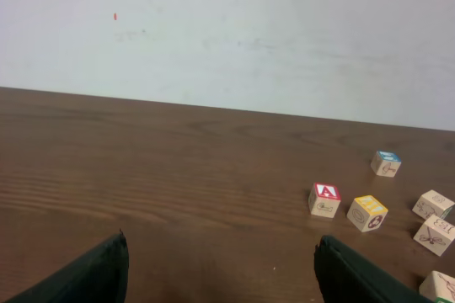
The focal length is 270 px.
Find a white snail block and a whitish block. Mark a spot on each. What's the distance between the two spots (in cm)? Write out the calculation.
White snail block: at (436, 234), depth ≈ 30.9 cm
Whitish block: at (324, 197), depth ≈ 33.7 cm
Offset across the image ≈ 12.4 cm
Depth offset = 33.7 − 30.9 = 2.8 cm
Straight-line distance = √(offset across the image² + depth offset²) = √(12.4² + 2.8²) = 12.7 cm
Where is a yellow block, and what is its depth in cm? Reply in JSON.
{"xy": [367, 201], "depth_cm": 33.8}
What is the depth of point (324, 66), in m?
0.560
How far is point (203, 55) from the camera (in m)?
0.552
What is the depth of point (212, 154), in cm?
44.8
